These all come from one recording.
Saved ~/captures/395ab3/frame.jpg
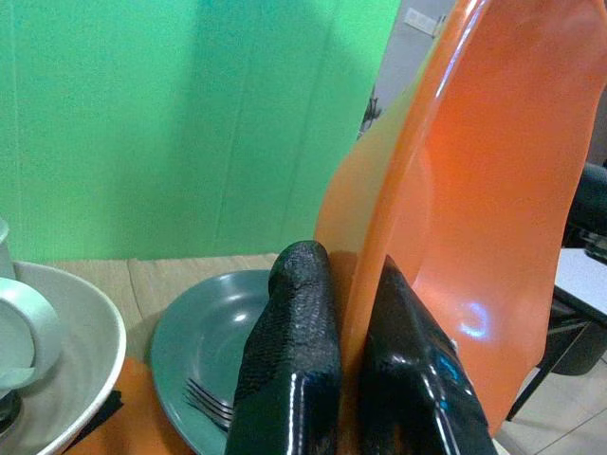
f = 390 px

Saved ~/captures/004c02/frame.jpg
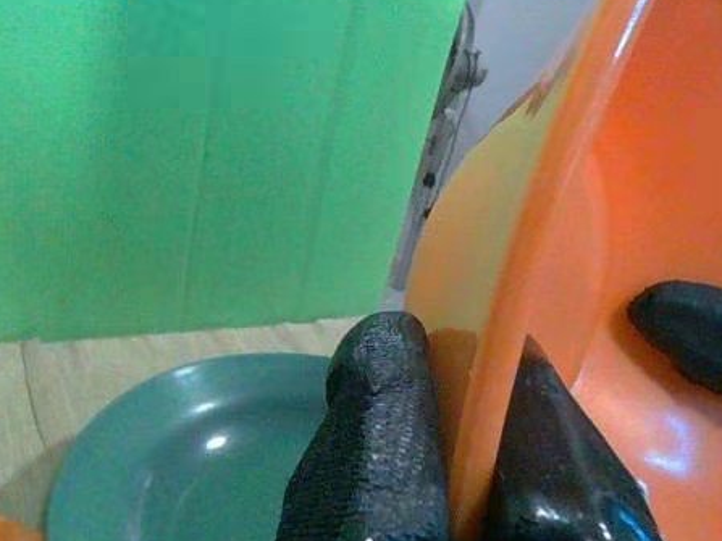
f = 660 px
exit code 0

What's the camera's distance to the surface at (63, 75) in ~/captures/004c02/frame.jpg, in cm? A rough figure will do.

34 centimetres

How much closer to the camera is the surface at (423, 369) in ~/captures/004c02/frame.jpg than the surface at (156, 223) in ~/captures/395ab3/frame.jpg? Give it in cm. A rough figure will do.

33 centimetres

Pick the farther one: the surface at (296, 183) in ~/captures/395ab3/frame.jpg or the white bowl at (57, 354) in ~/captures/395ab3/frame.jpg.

The surface at (296, 183) in ~/captures/395ab3/frame.jpg

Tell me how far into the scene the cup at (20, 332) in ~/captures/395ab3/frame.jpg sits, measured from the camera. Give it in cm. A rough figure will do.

18 centimetres

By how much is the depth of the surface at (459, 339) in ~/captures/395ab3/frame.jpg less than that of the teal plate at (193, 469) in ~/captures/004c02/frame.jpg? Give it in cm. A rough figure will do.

12 centimetres

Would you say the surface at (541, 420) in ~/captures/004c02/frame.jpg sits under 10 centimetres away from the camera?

Yep

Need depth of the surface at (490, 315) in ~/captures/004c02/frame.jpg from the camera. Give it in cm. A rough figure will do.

6 centimetres

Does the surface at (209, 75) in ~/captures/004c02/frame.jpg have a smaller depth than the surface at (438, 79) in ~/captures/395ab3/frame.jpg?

Nope

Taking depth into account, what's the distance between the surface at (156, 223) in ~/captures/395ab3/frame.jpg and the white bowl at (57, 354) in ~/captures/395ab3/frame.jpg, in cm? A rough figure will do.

24 centimetres

